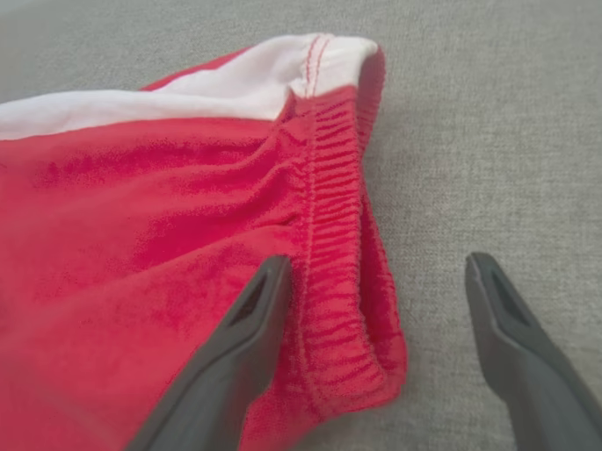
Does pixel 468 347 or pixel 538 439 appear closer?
pixel 538 439

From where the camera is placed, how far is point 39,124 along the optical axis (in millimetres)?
191

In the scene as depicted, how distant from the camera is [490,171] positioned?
4.85 inches

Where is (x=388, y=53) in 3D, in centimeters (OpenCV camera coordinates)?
(3.4, -6.8, 16.5)

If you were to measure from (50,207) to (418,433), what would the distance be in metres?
0.15

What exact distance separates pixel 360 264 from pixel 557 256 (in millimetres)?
52

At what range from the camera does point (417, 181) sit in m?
0.13

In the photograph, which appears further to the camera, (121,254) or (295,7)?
(295,7)

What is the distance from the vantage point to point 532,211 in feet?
0.37

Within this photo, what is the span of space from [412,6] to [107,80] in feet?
0.55

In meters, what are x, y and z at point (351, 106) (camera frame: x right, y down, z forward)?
(0.014, -0.034, 0.123)

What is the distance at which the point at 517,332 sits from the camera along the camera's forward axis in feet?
0.24

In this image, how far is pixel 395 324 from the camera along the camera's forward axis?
0.11 meters

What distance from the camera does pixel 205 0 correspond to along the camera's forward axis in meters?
0.26

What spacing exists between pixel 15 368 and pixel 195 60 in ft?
0.49

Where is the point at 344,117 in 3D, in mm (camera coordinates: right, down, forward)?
(12, -31, 121)

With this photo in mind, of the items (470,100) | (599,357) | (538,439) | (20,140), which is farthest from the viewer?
(20,140)

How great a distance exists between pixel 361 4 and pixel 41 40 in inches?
10.14

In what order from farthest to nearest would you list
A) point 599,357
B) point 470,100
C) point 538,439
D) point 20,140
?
point 20,140 > point 470,100 > point 599,357 > point 538,439

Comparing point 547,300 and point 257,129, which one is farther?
point 257,129

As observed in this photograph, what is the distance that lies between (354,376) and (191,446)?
0.04 m

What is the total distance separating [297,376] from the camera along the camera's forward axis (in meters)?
0.10

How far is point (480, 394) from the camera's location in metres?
0.10
